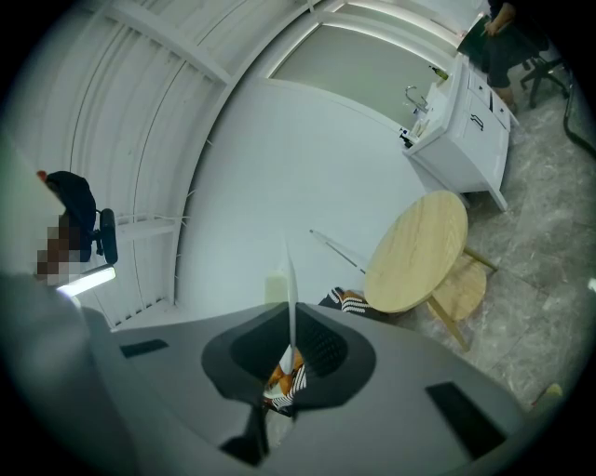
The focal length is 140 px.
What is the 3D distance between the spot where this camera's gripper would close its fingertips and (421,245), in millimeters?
543

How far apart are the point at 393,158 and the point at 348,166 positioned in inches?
15.13

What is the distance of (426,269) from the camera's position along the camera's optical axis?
0.338 metres

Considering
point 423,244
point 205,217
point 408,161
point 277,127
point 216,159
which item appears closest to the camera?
point 423,244

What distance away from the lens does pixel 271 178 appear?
1.229m

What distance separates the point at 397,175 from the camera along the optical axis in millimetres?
948

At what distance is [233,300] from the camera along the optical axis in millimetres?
1667

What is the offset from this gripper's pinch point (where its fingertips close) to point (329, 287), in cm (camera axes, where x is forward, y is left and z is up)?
(116.9, -30.6, -43.7)

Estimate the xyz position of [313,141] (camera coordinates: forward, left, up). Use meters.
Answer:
(1.072, -0.134, 0.811)

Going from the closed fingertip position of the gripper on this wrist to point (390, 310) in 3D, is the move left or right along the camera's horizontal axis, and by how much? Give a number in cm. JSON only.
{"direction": "right", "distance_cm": 31.8}

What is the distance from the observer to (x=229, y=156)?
4.278 ft

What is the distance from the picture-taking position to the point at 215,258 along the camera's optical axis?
5.271ft

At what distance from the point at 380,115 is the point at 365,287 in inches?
53.27

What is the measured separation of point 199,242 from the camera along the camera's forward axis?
5.377 feet

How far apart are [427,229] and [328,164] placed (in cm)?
90.9

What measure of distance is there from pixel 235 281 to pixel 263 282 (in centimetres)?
40.0

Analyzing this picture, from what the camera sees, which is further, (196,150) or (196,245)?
(196,245)

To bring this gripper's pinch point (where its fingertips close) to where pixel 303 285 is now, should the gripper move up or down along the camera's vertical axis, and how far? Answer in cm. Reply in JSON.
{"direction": "down", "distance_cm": 43.7}

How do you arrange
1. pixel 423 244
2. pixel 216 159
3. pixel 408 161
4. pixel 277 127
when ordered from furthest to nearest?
pixel 216 159, pixel 277 127, pixel 408 161, pixel 423 244

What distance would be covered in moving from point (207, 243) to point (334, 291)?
1582mm

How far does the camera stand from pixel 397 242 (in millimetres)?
594

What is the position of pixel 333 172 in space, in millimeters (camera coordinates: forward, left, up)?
(1081, -297, 526)

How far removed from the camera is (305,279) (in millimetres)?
1322

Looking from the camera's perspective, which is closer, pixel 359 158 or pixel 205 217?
pixel 359 158

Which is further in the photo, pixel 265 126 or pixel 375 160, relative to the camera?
pixel 265 126

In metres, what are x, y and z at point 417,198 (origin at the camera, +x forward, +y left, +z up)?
(0.932, -0.985, 0.311)

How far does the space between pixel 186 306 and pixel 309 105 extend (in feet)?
11.603
